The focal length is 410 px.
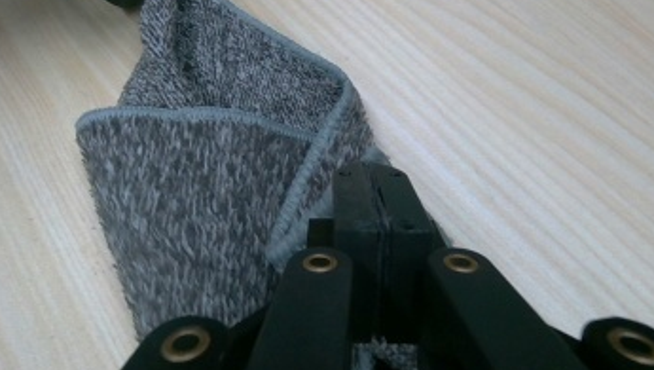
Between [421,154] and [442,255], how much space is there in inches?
4.47

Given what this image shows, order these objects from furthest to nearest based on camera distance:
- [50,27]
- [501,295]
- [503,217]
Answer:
[50,27] > [503,217] > [501,295]

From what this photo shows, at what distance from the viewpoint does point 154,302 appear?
0.459 ft

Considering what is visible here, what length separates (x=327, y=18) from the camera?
21.2 cm

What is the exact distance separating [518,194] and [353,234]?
122 millimetres

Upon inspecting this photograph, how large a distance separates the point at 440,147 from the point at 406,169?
0.76 inches

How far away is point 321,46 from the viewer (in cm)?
20.6

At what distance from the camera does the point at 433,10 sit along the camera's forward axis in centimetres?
21.2

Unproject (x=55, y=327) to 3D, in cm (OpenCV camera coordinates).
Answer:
(-10.6, 5.6, 16.4)

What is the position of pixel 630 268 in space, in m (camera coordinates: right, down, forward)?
(0.121, 0.033, 0.163)

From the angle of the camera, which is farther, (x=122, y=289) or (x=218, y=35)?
(x=218, y=35)

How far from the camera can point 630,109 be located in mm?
188

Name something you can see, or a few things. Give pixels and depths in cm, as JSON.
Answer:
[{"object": "cloth", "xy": [205, 169], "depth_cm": 16.2}]

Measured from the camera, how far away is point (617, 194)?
0.570 ft

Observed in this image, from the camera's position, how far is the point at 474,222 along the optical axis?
17.2cm

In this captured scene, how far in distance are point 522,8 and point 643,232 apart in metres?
0.123

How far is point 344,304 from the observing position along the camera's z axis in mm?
62

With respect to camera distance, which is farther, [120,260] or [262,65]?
[262,65]
